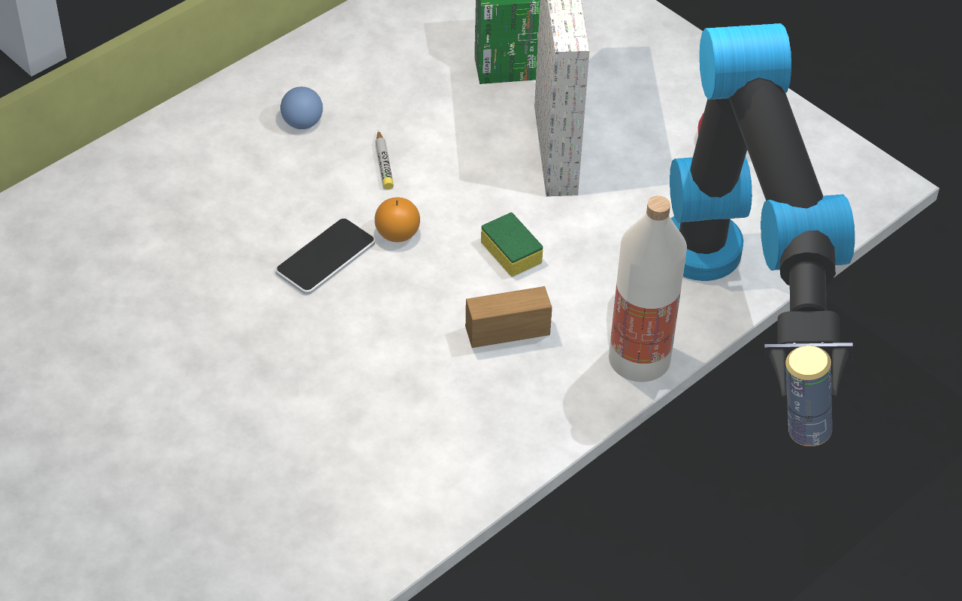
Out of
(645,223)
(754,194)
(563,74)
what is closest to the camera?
(645,223)

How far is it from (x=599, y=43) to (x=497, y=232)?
503 mm

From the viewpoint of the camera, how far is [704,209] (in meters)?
2.738

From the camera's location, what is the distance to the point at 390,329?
2.762m

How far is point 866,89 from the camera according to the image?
13.607 ft

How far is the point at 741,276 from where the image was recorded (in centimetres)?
284.5

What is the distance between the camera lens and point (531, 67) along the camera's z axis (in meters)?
3.103

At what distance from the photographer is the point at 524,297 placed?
2725 millimetres

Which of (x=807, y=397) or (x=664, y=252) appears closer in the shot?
(x=807, y=397)

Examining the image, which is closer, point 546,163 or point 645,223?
point 645,223

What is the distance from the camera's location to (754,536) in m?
3.361

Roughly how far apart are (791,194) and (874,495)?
111.1 cm

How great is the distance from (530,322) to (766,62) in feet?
1.702

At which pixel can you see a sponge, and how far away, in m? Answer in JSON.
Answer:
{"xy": [512, 244], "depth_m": 2.828}

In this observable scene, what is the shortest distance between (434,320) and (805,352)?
671 mm

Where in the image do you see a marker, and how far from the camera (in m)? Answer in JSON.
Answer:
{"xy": [384, 161], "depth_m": 2.968}

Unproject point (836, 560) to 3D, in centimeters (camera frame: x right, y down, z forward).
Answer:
(61.5, 44.9, 333.1)

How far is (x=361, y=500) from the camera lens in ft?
8.397

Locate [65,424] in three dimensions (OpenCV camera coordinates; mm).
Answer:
(-569, 169, 2636)
